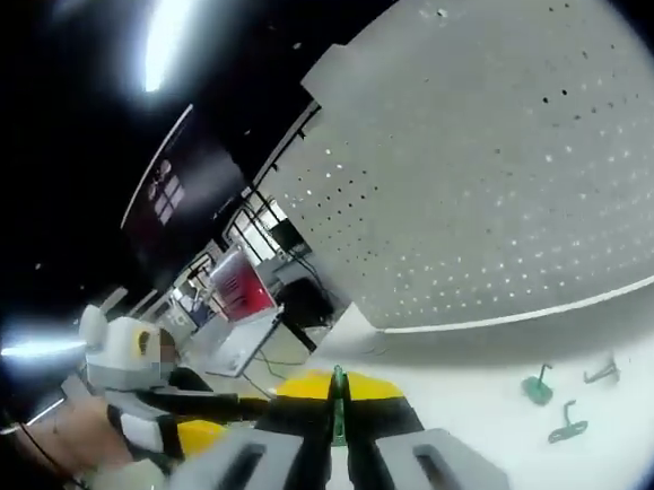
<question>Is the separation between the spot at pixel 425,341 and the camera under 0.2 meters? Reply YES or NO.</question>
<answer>NO</answer>
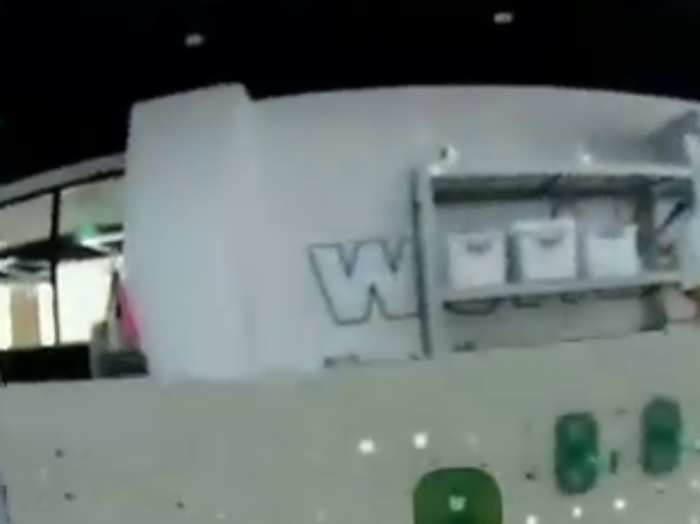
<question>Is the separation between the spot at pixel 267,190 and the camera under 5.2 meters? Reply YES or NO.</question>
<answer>YES</answer>
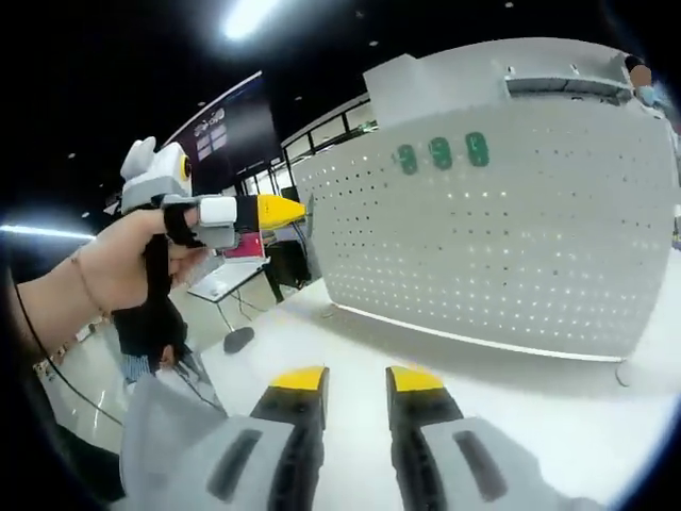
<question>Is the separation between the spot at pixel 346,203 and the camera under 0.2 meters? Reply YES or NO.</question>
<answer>NO</answer>
